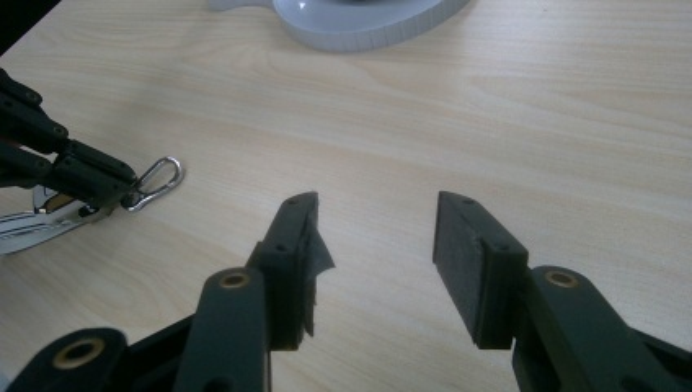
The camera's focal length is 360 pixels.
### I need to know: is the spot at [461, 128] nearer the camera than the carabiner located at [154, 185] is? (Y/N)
Y.

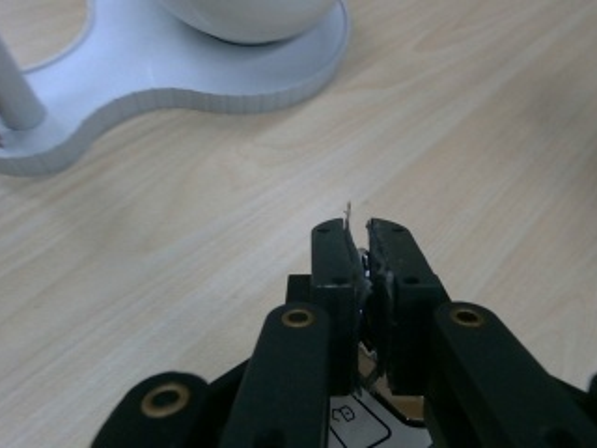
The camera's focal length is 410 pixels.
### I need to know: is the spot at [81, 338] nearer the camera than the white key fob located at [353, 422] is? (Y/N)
N.

